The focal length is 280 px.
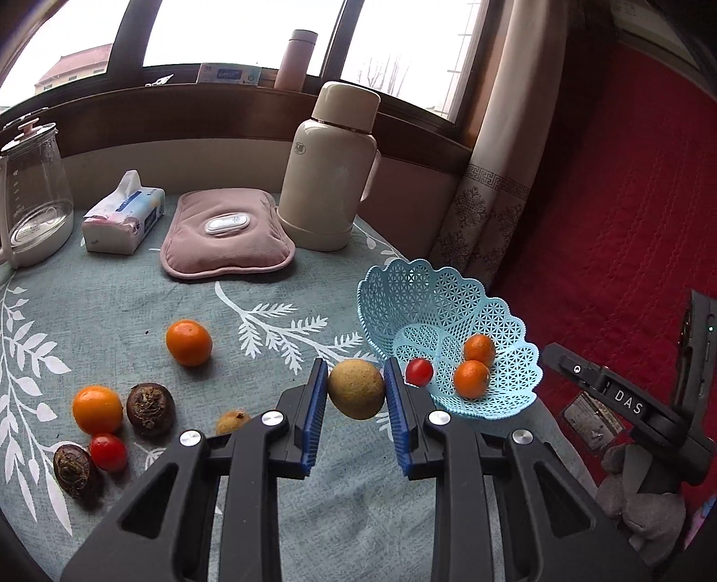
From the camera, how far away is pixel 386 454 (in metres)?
0.192

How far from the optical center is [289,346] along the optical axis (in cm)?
25.0

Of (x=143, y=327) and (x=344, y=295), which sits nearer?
(x=143, y=327)

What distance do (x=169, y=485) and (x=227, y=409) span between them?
0.147 metres

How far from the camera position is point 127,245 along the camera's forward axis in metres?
0.262

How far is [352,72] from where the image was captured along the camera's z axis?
22.75 inches

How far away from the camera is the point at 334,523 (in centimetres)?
13.8

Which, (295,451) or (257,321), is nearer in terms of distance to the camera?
(295,451)

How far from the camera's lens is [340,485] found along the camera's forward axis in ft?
0.531

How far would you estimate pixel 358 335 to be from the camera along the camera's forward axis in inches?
11.41

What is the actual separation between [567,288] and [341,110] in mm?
936

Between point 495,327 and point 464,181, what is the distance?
0.707m

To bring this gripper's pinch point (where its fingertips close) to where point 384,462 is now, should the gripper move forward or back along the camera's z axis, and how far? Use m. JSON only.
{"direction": "forward", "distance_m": 0.055}

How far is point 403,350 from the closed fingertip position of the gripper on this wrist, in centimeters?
16.7

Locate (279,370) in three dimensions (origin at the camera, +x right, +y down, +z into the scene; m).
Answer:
(-0.065, 0.065, 0.226)

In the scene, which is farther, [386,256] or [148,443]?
[386,256]

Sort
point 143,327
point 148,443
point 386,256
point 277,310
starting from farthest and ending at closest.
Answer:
point 386,256, point 277,310, point 143,327, point 148,443

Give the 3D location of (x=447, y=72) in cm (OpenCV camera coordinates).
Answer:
(32.9, -79.8, 70.1)

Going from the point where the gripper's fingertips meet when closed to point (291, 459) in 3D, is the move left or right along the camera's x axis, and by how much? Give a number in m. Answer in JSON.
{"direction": "left", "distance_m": 0.018}

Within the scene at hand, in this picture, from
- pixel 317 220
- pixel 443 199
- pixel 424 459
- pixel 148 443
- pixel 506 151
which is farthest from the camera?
pixel 443 199

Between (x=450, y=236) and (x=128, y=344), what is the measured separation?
95.1 cm

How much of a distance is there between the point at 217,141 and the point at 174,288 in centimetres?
36.2

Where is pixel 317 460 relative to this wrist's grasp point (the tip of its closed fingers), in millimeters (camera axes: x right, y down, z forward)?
(-28, 85, 43)

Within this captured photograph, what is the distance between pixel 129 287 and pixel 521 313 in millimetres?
1135

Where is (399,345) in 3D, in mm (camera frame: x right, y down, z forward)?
(48, 54, 292)

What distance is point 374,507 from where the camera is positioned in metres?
0.154

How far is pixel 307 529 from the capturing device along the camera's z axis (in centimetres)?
12.9
